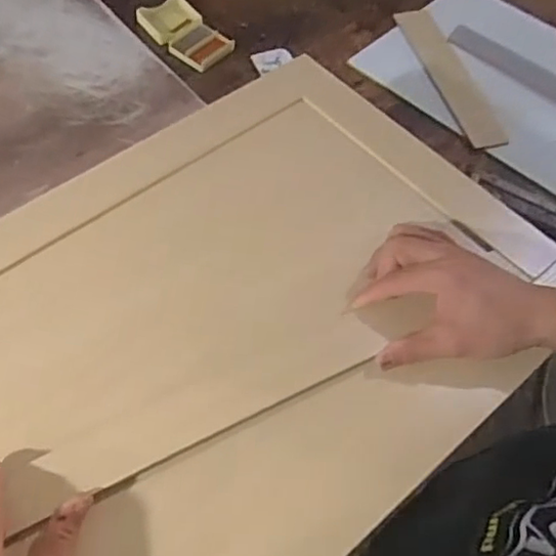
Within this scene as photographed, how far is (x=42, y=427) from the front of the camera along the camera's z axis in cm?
45.8

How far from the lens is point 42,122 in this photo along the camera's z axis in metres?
0.811

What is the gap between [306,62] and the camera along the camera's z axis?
2.288ft

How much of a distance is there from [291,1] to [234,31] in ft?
0.350

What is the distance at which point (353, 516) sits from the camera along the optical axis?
44.8 centimetres

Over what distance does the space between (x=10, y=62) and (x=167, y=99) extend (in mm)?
238

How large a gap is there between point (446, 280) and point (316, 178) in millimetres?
184

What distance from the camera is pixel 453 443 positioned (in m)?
0.478

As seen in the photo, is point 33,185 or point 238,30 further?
point 238,30

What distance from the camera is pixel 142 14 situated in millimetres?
926

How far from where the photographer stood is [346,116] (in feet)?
2.188

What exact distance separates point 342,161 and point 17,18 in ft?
1.982

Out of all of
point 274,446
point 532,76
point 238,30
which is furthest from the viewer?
point 238,30

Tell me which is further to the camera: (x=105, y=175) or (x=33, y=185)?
(x=33, y=185)

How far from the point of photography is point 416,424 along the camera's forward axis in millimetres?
486

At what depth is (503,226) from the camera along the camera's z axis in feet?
1.877

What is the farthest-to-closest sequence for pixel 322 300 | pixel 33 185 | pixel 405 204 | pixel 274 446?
pixel 33 185 → pixel 405 204 → pixel 322 300 → pixel 274 446

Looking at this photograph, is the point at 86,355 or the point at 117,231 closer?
the point at 86,355

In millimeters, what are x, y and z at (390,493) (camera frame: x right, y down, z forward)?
(78, 149, 458)

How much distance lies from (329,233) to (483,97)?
43.6cm

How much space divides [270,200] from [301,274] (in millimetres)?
86

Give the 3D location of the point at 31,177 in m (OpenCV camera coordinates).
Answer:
(-0.312, -0.127, 0.780)

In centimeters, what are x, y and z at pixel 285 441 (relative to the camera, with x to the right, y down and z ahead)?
(0.5, 11.8, 46.9)
